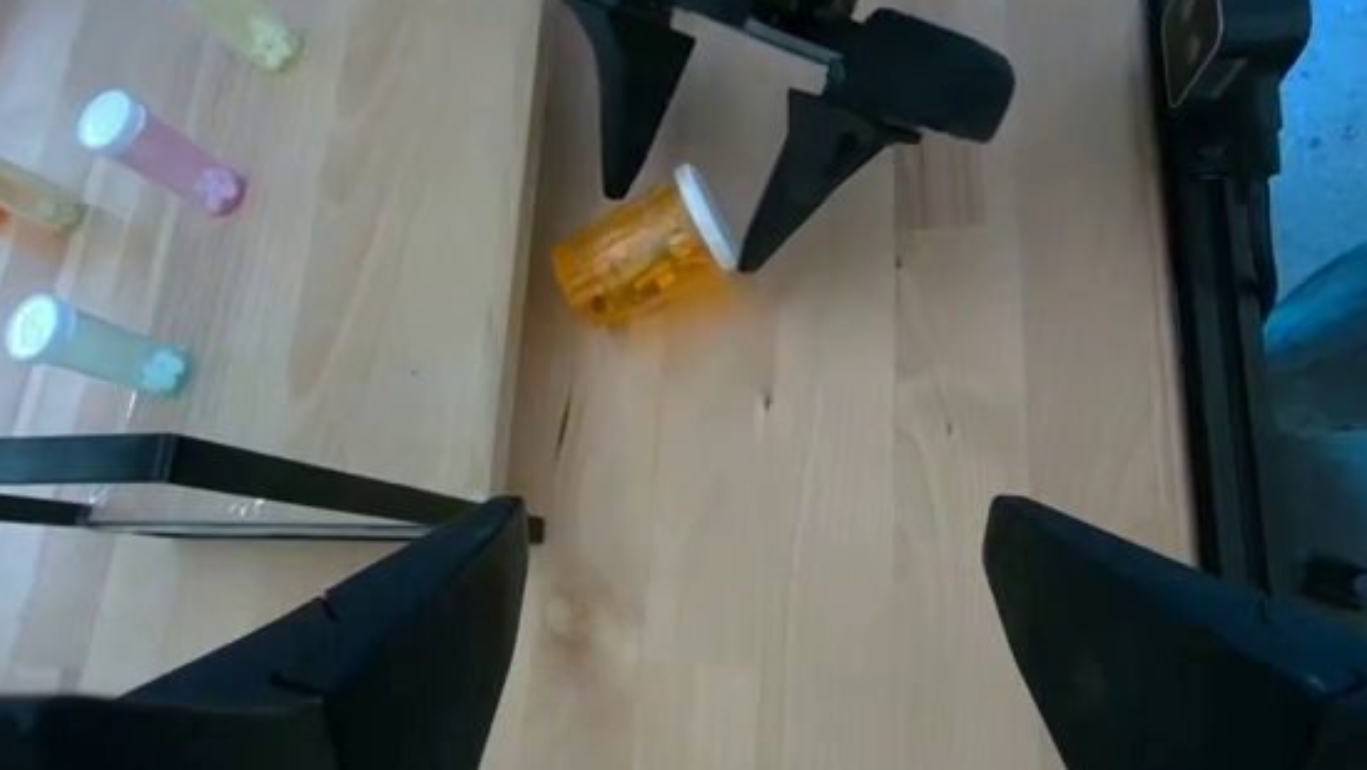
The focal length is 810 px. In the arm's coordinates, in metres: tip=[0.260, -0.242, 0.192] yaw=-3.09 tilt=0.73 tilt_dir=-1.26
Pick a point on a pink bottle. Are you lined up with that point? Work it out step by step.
Pink bottle: at (125, 133)
Spot straight below the gripper: (833, 638)
Gap right in the image ~ -0.262 m
Gap up in the image ~ 0.194 m
Image right, in the arm's axes = (cos(yaw), sin(yaw)) = (cos(-3.09), sin(-3.09)) = (-0.999, -0.052)
Image up, in the arm's axes = (-sin(yaw), cos(yaw)) = (0.052, -0.999)
Move = gap right * image right + gap up * image up = -0.262 * (-0.999, -0.052) + 0.194 * (0.052, -0.999) = (0.272, -0.180) m
Target = tip + move = (0.260, -0.242) + (0.272, -0.180) = (0.532, -0.422) m
Length of the move = sqrt(0.272**2 + (-0.180)**2) = 0.326 m
Lined up (within 0.02 m)? 0.326 >= 0.02, so no
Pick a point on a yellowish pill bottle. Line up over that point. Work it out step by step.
Yellowish pill bottle: at (656, 247)
Spot straight below the gripper: (833, 638)
Gap right in the image ~ -0.056 m
Gap up in the image ~ 0.144 m
Image right, in the arm's axes = (cos(yaw), sin(yaw)) = (cos(-3.09), sin(-3.09)) = (-0.999, -0.052)
Image up, in the arm's axes = (-sin(yaw), cos(yaw)) = (0.052, -0.999)
Move = gap right * image right + gap up * image up = -0.056 * (-0.999, -0.052) + 0.144 * (0.052, -0.999) = (0.063, -0.141) m
Target = tip + move = (0.260, -0.242) + (0.063, -0.141) = (0.323, -0.383) m
Length of the move = sqrt(0.063**2 + (-0.141)**2) = 0.154 m
Lined up before the move (within 0.02 m)? 0.154 >= 0.02, so no
